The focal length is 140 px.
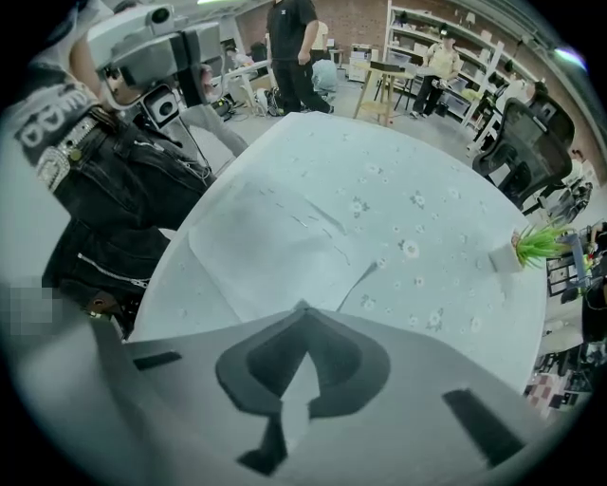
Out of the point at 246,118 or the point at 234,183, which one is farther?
the point at 246,118

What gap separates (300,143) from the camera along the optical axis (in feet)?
0.765

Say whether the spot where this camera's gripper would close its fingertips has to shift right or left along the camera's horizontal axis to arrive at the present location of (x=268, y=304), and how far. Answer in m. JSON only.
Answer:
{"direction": "left", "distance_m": 0.032}

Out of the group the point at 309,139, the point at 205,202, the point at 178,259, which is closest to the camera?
the point at 178,259

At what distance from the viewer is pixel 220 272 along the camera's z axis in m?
0.159

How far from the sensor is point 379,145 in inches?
8.45

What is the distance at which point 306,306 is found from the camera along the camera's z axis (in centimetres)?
13.8

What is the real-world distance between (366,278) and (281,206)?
0.445ft

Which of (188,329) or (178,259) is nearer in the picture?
(188,329)

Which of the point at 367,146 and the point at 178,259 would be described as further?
the point at 367,146

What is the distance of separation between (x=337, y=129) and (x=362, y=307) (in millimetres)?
309

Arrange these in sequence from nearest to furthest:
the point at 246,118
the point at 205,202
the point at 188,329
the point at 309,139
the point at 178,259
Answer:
1. the point at 188,329
2. the point at 178,259
3. the point at 205,202
4. the point at 309,139
5. the point at 246,118

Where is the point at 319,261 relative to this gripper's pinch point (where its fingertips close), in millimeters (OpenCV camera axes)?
(22, -29, 47)

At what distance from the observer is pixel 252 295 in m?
0.146

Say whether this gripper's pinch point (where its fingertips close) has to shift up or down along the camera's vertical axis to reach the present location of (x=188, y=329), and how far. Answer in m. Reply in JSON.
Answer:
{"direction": "down", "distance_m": 0.064}

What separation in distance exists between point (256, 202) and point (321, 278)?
0.134 metres

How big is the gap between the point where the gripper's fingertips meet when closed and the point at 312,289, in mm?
40

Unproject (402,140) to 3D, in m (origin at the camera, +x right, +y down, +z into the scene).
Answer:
(0.194, -0.198, 0.219)

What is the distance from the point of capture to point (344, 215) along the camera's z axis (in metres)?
0.170

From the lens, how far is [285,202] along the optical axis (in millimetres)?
186

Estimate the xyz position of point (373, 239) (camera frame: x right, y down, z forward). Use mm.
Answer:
(78, 1, 156)

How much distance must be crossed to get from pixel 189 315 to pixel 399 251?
273mm

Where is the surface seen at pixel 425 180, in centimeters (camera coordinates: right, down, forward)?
(19.1, -9.2, 17.9)

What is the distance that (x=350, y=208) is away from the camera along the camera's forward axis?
174 mm

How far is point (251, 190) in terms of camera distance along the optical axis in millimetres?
202

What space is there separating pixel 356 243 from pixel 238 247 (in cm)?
14.2

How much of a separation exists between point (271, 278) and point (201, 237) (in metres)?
0.126
